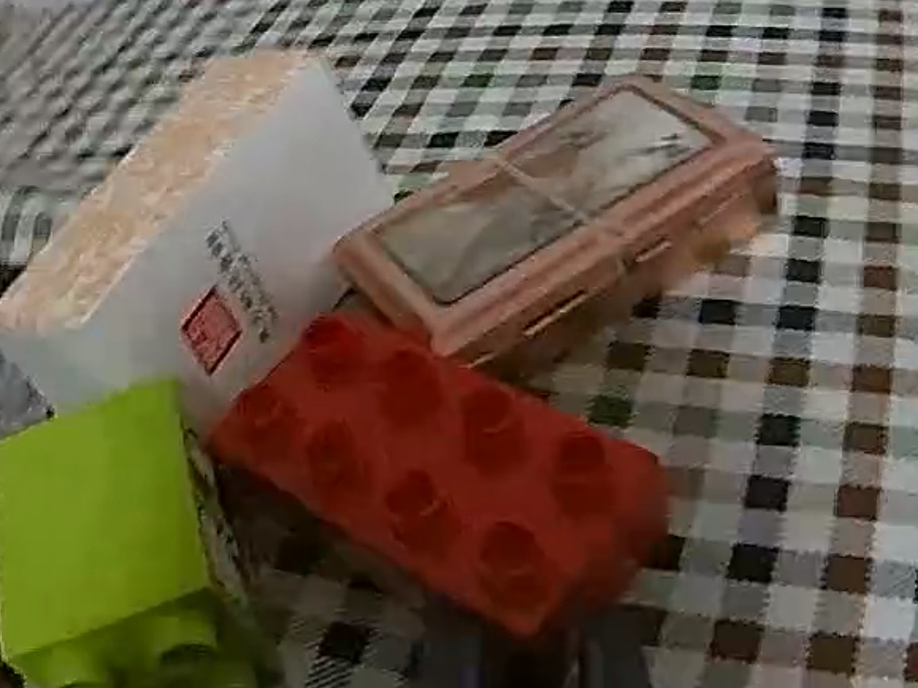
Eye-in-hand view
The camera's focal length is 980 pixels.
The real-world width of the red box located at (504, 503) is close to 2.8 centimeters.
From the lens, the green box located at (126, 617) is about 10.6 centimeters away.
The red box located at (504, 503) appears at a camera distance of 12.2 centimeters.
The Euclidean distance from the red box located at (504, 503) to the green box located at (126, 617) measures 4.9 centimeters.
